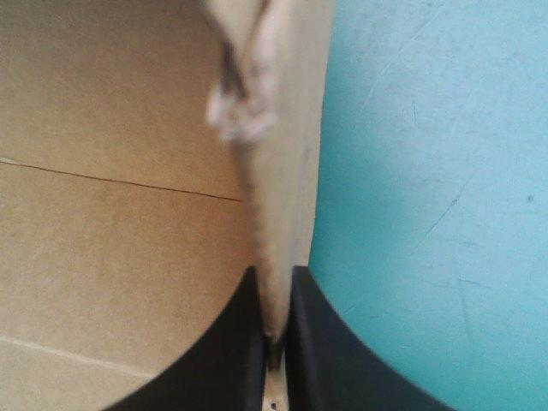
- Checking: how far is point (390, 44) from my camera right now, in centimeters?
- The depth is 23.4 cm.
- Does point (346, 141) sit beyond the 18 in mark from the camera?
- Nope
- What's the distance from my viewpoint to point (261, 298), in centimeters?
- Roughly 9.8 cm.
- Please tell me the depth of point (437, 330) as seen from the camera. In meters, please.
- I'd estimate 0.242 m.
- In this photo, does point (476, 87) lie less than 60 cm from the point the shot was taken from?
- Yep
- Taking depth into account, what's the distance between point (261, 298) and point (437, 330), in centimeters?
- Somewhere around 18.3 cm.
